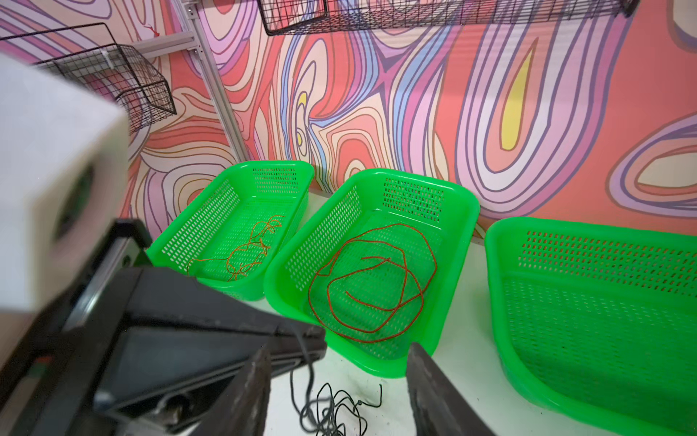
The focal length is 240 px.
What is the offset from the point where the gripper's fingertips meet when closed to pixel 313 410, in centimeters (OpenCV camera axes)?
(-3.2, 19.9, 24.3)

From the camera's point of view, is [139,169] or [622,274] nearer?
[622,274]

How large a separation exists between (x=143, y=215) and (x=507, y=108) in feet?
2.84

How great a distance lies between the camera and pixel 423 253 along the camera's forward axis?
0.50 meters

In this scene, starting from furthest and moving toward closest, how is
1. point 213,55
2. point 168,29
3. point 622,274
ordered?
1. point 213,55
2. point 168,29
3. point 622,274

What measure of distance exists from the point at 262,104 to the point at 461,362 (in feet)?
2.34

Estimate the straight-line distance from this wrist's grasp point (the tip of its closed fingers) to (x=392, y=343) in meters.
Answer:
0.33

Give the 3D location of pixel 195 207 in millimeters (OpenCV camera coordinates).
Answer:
(-330, -21, 570)

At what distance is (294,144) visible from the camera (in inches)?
27.97

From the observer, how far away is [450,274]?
0.36 meters

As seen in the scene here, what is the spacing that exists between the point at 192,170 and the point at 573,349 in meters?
0.93

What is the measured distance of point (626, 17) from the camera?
28.7cm

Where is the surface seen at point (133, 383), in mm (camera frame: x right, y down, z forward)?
(-69, 53, 83)

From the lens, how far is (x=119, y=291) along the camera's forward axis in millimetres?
97

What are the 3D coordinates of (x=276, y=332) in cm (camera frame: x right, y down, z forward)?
(-2.8, 4.9, 11.1)

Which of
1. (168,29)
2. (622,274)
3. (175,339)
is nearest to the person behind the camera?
(175,339)

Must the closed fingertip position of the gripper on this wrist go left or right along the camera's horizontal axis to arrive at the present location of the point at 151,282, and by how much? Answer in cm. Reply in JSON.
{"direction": "left", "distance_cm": 7.9}

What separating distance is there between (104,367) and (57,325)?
0.02 metres

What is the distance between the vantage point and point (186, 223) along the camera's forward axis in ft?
1.79

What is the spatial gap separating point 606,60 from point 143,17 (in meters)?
0.87

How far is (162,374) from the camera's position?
87 mm

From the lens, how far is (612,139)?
0.35 metres

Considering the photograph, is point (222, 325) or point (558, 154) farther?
point (558, 154)

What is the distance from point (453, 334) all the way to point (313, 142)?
0.52m

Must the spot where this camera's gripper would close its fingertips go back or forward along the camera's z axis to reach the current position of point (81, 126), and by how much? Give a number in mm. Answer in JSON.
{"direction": "back", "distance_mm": 40}

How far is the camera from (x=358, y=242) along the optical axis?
54.7cm

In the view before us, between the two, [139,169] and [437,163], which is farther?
[139,169]
